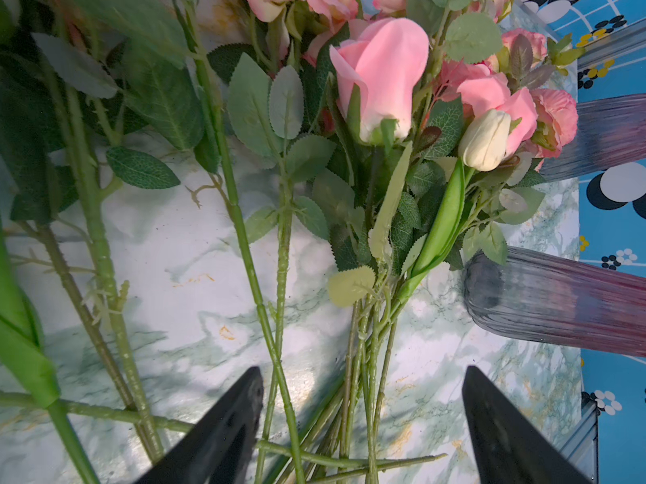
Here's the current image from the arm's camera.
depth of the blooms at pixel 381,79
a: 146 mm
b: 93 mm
a
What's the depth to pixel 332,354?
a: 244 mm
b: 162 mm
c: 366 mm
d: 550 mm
a
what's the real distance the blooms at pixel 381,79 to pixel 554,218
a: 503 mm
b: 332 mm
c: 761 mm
a
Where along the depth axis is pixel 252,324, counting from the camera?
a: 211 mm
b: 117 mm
a
